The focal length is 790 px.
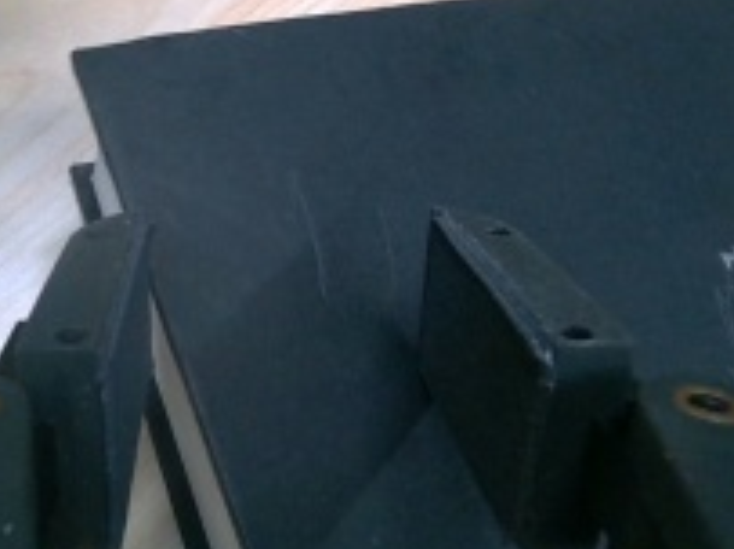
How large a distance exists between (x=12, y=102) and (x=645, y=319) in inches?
4.77

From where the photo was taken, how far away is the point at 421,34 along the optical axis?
145mm

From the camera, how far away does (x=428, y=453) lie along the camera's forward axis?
0.097 metres

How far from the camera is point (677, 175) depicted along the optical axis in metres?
0.147

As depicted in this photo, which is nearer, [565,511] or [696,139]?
[565,511]

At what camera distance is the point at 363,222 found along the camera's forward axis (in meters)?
0.111

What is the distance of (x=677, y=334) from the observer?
4.76 inches

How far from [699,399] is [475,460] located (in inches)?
0.93

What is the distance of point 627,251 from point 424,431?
50 millimetres

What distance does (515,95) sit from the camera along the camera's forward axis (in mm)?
144

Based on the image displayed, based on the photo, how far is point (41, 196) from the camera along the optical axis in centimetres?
14.3

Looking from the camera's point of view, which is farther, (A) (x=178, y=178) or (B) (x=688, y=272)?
(B) (x=688, y=272)

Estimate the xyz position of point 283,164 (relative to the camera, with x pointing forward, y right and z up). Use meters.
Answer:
(0.113, -0.012, 0.016)

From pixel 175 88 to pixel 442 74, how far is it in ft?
0.160

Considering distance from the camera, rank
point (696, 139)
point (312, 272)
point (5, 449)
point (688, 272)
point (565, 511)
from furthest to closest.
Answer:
point (696, 139) → point (688, 272) → point (312, 272) → point (565, 511) → point (5, 449)

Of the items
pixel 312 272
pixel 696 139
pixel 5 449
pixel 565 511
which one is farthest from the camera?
pixel 696 139

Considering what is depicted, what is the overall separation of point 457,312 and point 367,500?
2.3 cm

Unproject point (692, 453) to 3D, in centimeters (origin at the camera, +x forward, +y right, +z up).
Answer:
(6.7, 2.4, -1.4)

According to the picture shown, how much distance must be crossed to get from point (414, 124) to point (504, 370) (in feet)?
0.191

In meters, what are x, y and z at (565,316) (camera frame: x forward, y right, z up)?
(0.079, 0.018, -0.004)

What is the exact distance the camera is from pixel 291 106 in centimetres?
12.1

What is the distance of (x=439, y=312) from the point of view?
0.317ft
